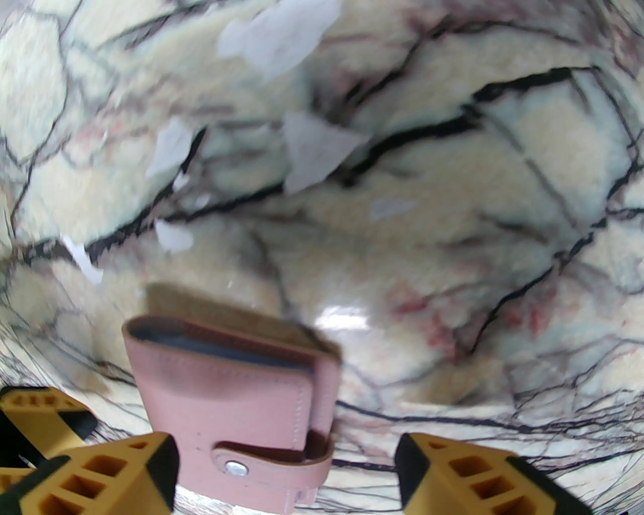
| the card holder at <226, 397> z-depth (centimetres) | 10 |
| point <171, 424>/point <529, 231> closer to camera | point <529, 231> |
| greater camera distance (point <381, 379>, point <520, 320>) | point <381, 379> |
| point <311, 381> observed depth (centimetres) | 10 |
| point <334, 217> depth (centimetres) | 9 |
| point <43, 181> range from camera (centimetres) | 12 |
